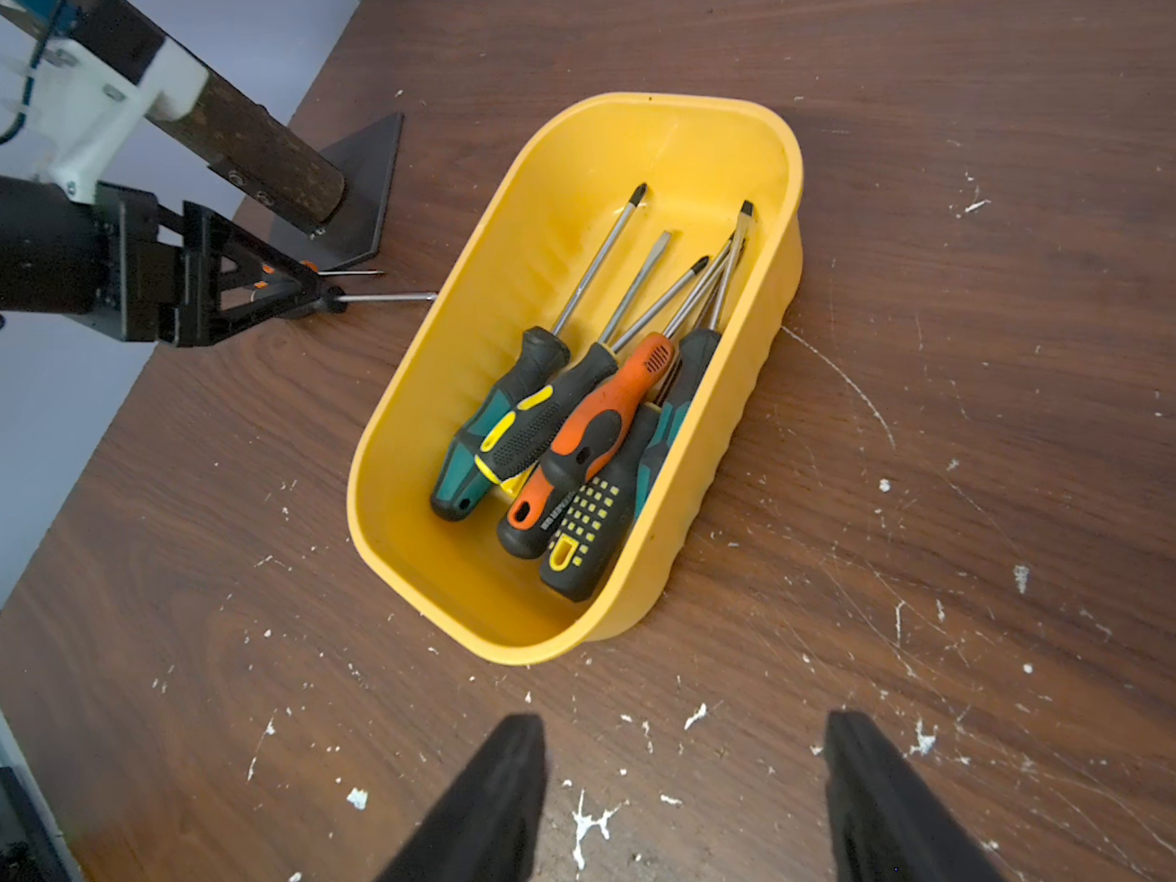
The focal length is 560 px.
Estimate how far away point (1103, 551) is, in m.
0.207
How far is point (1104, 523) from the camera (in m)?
0.210
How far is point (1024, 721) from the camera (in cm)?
19.9
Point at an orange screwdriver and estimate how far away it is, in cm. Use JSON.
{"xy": [592, 434], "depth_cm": 25.7}
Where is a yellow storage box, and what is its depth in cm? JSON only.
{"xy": [714, 152], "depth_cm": 28.4}
